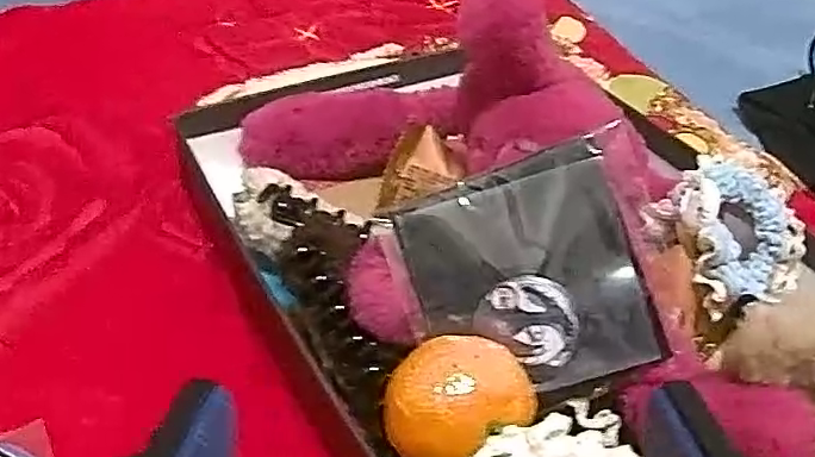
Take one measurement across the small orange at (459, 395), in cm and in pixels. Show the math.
Real size: about 3.9 cm
Endpoints: (394, 449), (511, 353)
Apparent size = sqrt((511 - 394)^2 + (449 - 353)^2) = 151 px
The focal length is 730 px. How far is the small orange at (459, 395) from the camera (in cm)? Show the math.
Distance = focal length * real size / apparent size = 730 * 3.9 / 151 = 18.9 cm
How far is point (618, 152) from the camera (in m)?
0.211
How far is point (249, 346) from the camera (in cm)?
27.4
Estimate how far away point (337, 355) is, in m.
0.230
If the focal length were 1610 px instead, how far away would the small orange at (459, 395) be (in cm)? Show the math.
Distance = focal length * real size / apparent size = 1610 * 3.9 / 151 = 41.6 cm
